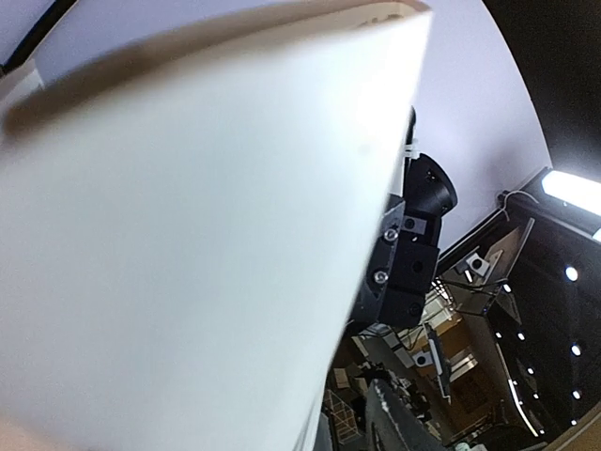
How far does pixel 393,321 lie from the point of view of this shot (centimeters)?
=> Its depth is about 16.3 cm.
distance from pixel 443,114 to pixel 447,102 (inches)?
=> About 1.1 in apart.
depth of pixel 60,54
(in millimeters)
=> It's about 523 mm away.
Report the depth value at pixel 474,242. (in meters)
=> Roughly 0.691 m from the viewpoint.
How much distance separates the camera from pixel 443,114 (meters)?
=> 0.603 m from the camera.
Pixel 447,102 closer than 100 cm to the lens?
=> Yes.
